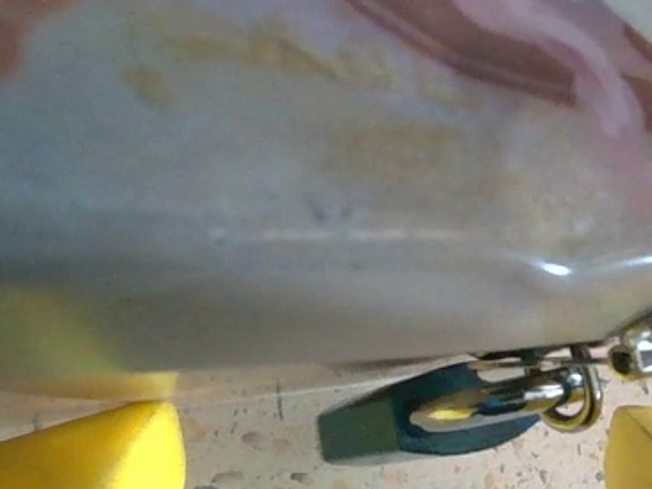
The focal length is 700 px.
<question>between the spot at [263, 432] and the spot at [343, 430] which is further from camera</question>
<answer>The spot at [263, 432], I'd say.</answer>
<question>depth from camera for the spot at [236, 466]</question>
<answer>Around 114 mm.</answer>
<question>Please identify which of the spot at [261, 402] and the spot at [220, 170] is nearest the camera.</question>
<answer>The closer one is the spot at [220, 170].</answer>
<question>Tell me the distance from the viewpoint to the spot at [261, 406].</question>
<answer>I'd say 119 mm.</answer>
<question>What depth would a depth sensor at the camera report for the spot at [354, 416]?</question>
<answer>Close to 94 mm.</answer>
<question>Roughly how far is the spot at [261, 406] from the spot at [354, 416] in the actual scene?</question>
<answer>It comes to 29 mm.</answer>
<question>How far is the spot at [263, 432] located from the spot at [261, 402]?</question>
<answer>The distance is about 5 mm.</answer>
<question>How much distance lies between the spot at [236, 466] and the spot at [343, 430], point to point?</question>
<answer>They're about 25 mm apart.</answer>
